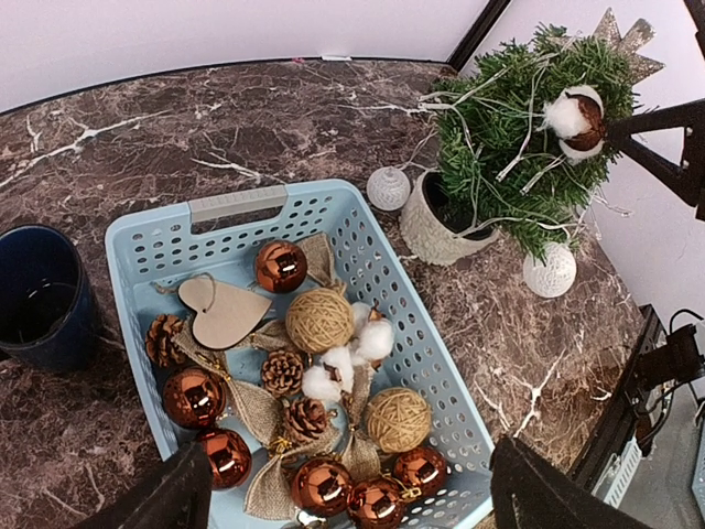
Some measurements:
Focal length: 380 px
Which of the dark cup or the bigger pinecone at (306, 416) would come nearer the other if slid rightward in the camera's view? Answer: the dark cup
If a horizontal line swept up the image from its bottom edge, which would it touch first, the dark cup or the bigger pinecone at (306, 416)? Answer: the bigger pinecone
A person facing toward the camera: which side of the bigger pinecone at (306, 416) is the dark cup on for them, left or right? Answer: right
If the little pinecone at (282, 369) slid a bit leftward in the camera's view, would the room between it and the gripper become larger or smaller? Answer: larger
